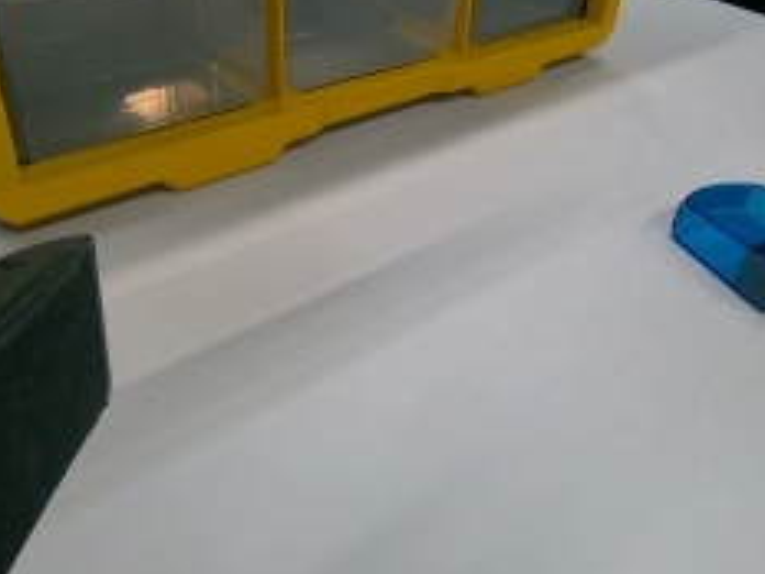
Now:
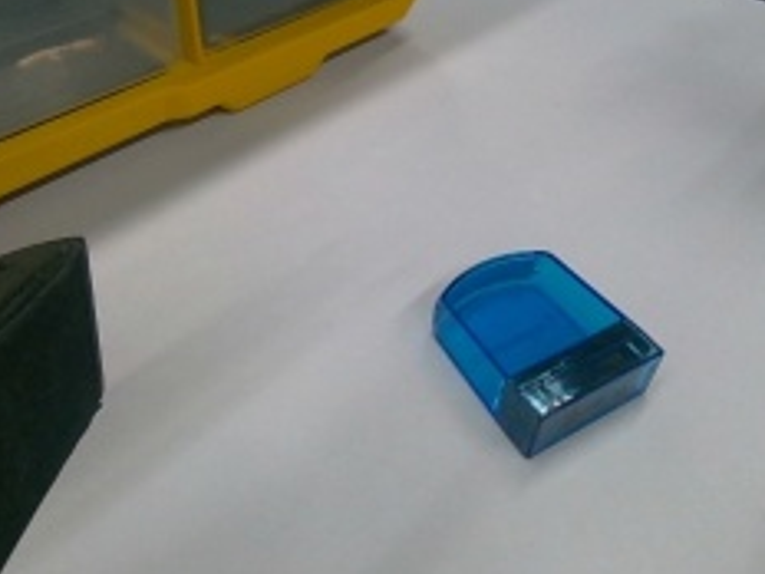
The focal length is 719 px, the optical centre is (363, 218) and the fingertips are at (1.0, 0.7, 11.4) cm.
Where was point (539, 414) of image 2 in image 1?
out of view
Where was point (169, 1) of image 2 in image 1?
[451, 1]
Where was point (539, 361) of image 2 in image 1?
out of view
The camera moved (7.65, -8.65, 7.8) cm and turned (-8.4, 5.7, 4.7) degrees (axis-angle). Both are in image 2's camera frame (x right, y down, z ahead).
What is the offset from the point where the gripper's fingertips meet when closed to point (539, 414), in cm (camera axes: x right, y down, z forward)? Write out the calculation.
Same point in image 1: out of view, so can't triangulate
Depth by eye ≈ 19.8 cm
Right of the camera = (x − centre x) × depth / focal length = (539 − 363) × 19.8 / 719 = 4.8 cm
Down from the camera = (y − centre y) × depth / focal length = (414 − 218) × 19.8 / 719 = 5.4 cm
From the fingertips = (right, down, depth) − fingertips = (4.8, 5.4, 19.8) − (1.0, 0.7, 11.4) = (3.8, 4.7, 8.4) cm
Between the fingers? no
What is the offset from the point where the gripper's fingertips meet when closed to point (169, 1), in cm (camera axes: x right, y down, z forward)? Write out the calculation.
Same point in image 1: (451, 1)
Lens distortion: small
With the camera's turn undone = (451, 1) rotated by (8.4, -5.7, -4.7) degrees = (359, -122)
Parallax in x = 359 − 169 = 190 px
Pixels from centre = 359 − 363 = -4 px
Depth = (focal length × move right − pixels from centre × move ahead) / parallax = (719 × 7.65 − (-4) × 7.8) / 190 = (5500.35 − (-31.2)) / 190 = 5531.55 / 190 = 29.1 cm
Right of the camera = (x − centre x) × depth / focal length = (169 − 363) × 29.1 / 719 = -7.9 cm
Down from the camera = (y − centre y) × depth / focal length = (1 − 218) × 29.1 / 719 = -8.8 cm
From the fingertips = (right, down, depth) − fingertips = (-7.9, -8.8, 29.1) − (1.0, 0.7, 11.4) = (-8.9, -9.5, 17.7) cm
Between the fingers? no
